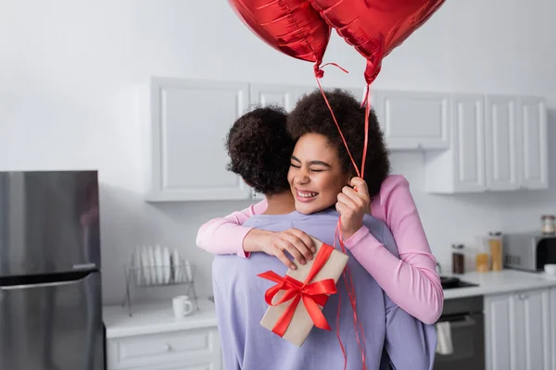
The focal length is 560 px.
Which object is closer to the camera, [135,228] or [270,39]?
[270,39]

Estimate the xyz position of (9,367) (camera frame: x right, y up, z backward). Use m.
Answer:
(-1.16, -0.79, -2.41)

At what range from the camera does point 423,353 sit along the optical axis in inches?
41.6

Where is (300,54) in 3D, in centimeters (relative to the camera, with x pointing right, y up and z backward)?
(5, 29, -123)

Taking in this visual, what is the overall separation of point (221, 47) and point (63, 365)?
1.98 metres

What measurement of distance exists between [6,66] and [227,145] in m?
2.24

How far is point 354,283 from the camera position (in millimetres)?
1046

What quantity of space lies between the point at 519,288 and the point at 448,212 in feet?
2.51

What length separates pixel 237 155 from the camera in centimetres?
114

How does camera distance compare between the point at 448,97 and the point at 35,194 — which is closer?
the point at 35,194

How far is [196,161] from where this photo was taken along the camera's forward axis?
298cm

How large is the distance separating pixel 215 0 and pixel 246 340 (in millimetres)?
2748

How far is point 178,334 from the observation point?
2.71 meters

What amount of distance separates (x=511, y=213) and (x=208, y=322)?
267cm

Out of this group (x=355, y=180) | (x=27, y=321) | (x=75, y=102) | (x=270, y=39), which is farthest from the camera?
(x=75, y=102)

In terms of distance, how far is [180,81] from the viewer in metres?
2.95

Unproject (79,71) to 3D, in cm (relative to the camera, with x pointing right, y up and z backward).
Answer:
(-110, 63, -309)

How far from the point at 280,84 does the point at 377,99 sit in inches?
25.8

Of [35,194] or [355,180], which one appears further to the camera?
[35,194]

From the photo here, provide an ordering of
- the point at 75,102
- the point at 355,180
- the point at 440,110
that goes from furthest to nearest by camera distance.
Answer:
the point at 440,110, the point at 75,102, the point at 355,180

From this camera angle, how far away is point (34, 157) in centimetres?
299

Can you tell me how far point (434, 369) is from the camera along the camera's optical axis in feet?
10.5

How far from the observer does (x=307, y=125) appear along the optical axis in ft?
3.49
